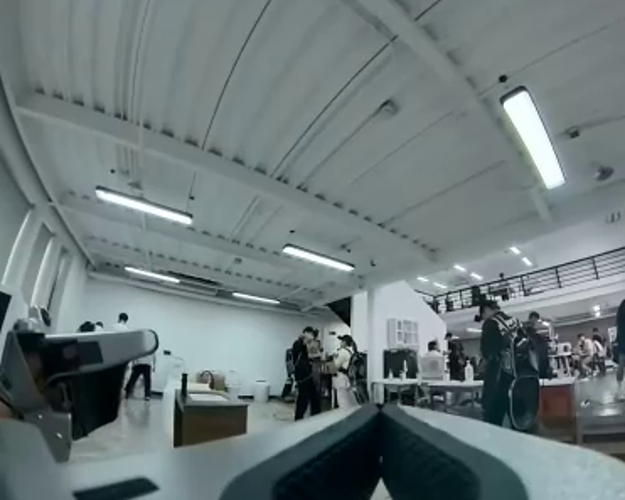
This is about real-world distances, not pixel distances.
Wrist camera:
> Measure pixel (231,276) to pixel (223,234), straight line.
approx. 1.82 m
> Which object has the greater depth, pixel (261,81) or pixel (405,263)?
pixel (405,263)
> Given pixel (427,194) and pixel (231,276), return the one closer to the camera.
pixel (427,194)
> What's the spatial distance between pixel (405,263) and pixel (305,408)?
approx. 3.12 m
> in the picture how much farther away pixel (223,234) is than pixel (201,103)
approx. 2.13 m
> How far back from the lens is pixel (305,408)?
approx. 3.89 m
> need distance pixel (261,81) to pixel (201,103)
approx. 0.58 m
